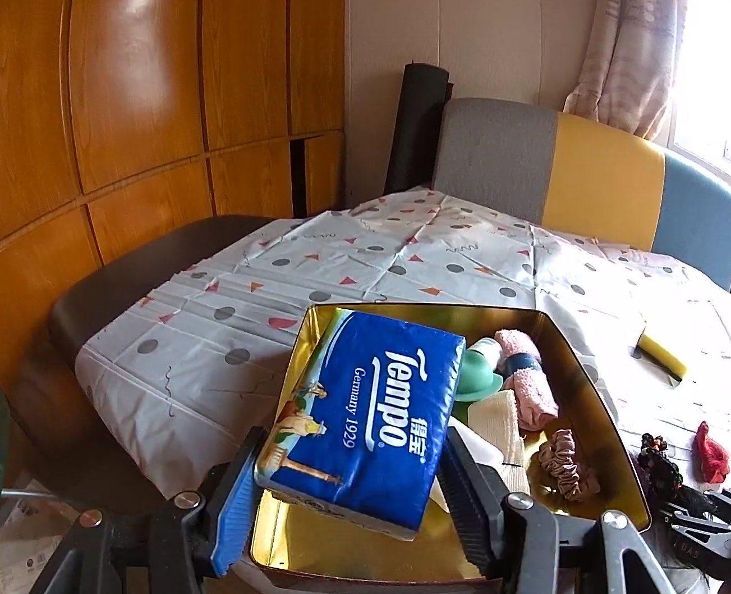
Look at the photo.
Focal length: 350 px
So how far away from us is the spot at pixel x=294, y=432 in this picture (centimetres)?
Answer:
9.5 cm.
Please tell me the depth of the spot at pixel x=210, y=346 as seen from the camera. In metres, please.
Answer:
0.388 m.
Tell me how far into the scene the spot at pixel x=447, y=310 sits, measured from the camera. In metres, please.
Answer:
0.377 m.
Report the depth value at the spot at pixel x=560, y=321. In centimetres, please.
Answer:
44.3 cm.
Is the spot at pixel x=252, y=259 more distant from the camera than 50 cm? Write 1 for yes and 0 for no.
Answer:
1
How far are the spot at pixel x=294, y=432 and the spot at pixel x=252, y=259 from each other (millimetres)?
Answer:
549 mm.
